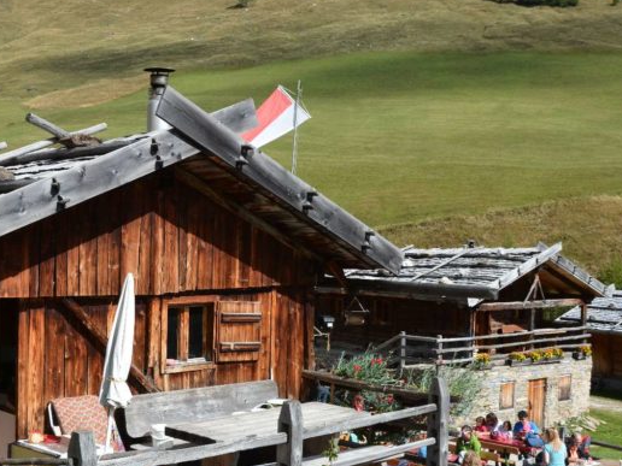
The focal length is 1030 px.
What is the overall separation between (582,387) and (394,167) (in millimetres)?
26221

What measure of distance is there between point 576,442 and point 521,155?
41329 mm

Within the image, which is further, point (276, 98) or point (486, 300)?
point (486, 300)

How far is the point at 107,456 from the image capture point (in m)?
9.48

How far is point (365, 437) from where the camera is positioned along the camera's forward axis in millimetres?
15263

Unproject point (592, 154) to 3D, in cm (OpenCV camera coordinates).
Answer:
(1599, -443, 5969)

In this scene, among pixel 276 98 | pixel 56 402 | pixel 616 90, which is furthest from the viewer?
pixel 616 90

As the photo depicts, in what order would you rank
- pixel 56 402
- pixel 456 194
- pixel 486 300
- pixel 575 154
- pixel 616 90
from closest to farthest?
1. pixel 56 402
2. pixel 486 300
3. pixel 456 194
4. pixel 575 154
5. pixel 616 90

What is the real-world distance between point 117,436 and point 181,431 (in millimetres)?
703

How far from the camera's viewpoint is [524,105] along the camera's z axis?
247 ft

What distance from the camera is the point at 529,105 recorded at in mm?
75424

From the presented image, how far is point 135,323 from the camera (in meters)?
12.2

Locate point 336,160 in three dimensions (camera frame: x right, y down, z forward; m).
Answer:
(1.41, -3.99, 57.18)

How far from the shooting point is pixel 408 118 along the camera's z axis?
229 feet

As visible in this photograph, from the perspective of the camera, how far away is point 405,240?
44.8m

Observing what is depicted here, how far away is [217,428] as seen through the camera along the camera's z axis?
11049 millimetres

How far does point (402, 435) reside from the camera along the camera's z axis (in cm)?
1449

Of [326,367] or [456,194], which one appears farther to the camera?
[456,194]

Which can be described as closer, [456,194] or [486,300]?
[486,300]

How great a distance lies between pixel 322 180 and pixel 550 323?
21.8 metres

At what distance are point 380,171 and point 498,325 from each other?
2546 centimetres

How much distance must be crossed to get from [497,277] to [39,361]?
59.7 ft

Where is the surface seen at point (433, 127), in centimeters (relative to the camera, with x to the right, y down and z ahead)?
(786, -682, 6710)
